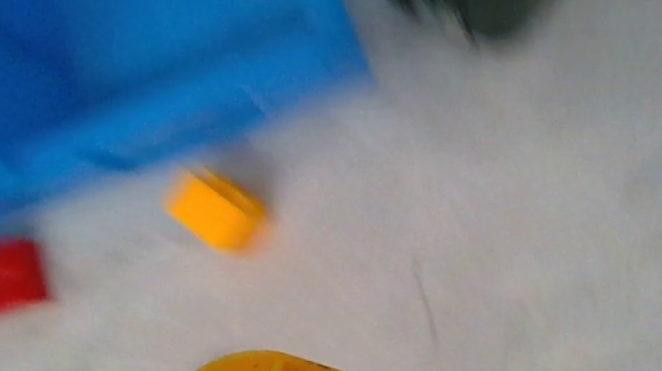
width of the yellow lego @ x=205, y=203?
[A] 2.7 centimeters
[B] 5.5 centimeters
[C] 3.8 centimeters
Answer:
[A] 2.7 centimeters
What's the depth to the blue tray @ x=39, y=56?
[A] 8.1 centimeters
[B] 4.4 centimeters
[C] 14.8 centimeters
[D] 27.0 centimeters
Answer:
[D] 27.0 centimeters
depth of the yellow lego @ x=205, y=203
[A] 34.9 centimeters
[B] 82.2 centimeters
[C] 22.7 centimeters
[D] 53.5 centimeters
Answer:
[C] 22.7 centimeters
